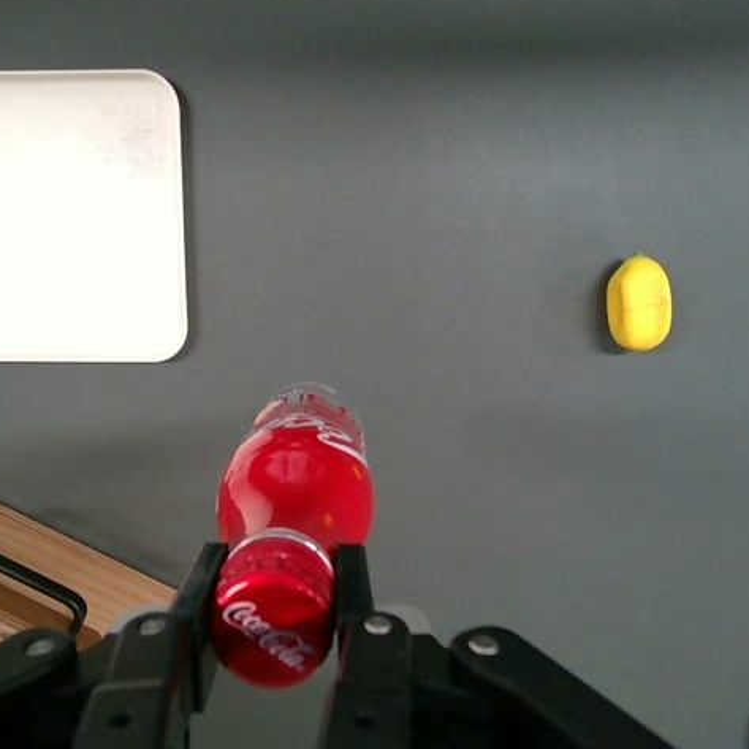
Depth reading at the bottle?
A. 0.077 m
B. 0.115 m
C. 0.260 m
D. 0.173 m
D

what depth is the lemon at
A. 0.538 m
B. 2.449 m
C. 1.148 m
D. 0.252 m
A

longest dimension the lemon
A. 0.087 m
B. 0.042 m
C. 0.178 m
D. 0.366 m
A

